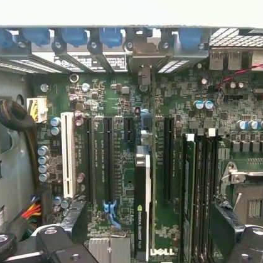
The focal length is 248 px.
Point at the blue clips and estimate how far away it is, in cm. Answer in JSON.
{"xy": [71, 37], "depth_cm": 12.7}
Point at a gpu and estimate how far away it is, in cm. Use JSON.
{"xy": [142, 202], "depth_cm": 19.1}
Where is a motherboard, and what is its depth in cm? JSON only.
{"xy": [188, 108], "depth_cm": 25.4}
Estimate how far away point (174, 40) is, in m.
0.141
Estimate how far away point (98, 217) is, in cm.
26.5
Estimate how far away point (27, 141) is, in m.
0.249
